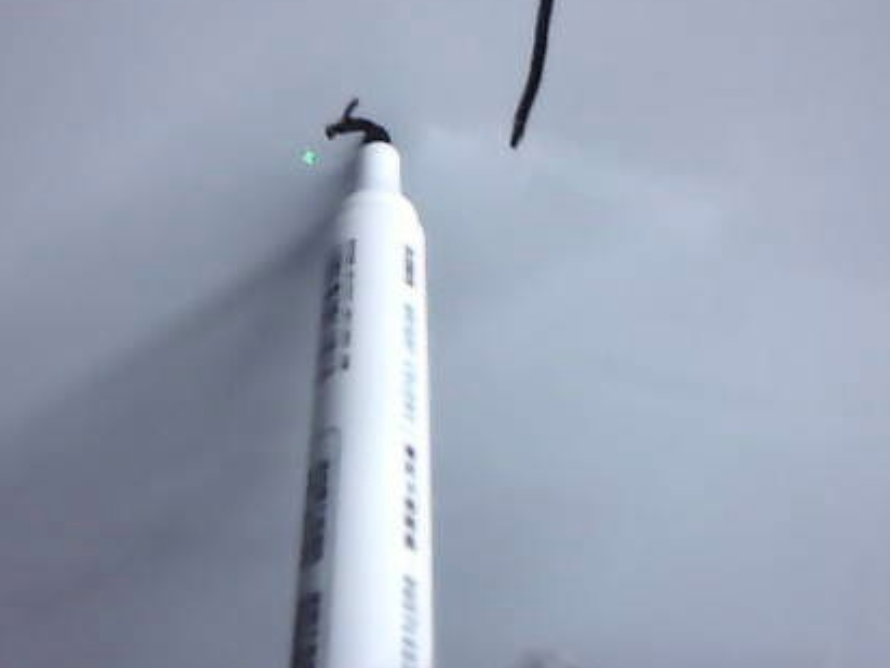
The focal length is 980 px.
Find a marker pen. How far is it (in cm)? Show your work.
Position in the image: (363, 502)
Endpoints: (307, 492), (431, 505)
Size in pixels = sqrt((431 - 307)^2 + (505 - 492)^2) = 125 px
Actual size: about 1.4 cm
Distance = focal length * actual size / size in pixels = 980 * 1.4 / 125 = 11.0 cm
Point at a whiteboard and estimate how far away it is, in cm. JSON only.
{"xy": [878, 437], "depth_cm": 15.1}
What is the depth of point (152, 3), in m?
0.167
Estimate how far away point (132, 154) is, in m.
0.180
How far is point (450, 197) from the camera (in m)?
0.162
